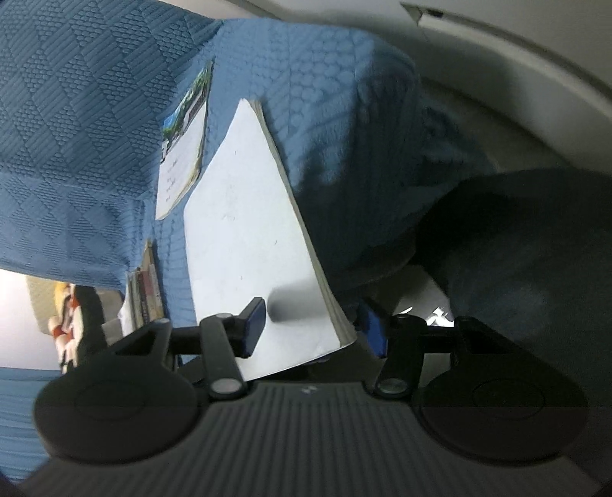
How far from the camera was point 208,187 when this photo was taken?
24.2cm

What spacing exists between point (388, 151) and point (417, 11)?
21.0cm

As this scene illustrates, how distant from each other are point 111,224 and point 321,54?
56.9 centimetres

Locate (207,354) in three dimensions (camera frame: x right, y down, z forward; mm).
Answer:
(-28, 31, 68)

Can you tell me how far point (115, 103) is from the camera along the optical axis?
0.333m

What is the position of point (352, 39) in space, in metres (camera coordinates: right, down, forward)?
(0.025, -0.121, 0.139)

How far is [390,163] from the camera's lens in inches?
7.07

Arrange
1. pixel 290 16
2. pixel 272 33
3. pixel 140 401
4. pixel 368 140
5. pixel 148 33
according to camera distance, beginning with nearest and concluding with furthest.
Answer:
pixel 140 401 < pixel 368 140 < pixel 272 33 < pixel 148 33 < pixel 290 16

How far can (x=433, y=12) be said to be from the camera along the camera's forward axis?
20.9 cm

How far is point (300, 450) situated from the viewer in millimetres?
40

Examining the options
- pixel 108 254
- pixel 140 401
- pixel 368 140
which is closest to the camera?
pixel 140 401

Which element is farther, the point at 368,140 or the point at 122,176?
the point at 122,176

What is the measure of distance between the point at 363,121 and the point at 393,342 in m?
0.116

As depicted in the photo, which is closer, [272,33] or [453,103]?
[272,33]

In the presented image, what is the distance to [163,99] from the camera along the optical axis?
14.78 inches

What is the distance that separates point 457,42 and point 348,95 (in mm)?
210

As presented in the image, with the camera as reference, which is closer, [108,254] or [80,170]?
[80,170]

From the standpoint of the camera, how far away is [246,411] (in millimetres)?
48

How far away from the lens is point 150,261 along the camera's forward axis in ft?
1.232

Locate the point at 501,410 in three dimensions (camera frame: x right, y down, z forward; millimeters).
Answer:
(40, 36, 42)

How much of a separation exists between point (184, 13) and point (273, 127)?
0.320 metres

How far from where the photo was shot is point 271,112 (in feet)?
0.620

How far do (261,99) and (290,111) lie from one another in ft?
0.153
